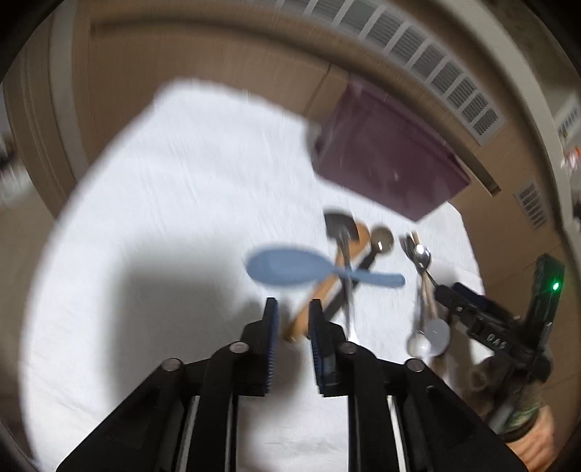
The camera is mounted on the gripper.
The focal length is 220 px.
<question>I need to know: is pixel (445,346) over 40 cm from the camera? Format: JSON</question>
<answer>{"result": false}</answer>
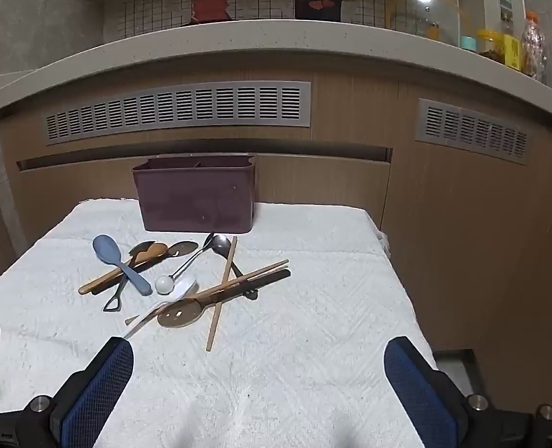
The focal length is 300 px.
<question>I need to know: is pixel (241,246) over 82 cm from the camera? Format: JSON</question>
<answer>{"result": false}</answer>
